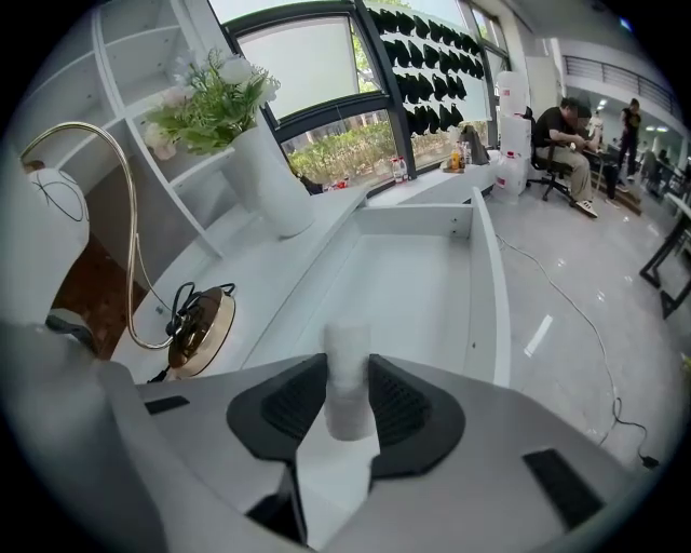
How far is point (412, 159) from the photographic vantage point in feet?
3.703

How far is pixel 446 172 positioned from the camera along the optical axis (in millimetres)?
1187

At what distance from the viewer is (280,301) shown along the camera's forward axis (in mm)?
213

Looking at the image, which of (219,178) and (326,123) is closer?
(219,178)

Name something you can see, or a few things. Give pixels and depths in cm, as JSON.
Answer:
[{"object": "small white cylinder", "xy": [348, 373], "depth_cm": 10.7}]

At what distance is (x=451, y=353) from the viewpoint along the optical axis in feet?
0.662

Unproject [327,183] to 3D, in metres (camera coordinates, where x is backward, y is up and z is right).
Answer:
(-1.117, 0.691, -0.145)

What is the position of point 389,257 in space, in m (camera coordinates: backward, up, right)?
(-0.372, 0.043, 0.098)

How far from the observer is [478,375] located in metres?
0.124

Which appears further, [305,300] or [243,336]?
[305,300]

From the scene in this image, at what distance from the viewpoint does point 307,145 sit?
0.922 meters

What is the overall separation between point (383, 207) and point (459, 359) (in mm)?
350

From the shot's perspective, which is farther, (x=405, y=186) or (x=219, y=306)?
(x=405, y=186)

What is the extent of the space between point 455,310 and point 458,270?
90 millimetres

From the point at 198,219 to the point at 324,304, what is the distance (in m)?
0.769

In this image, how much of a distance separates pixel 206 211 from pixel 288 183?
0.660m

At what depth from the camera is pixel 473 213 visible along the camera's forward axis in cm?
27.1

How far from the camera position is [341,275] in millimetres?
379
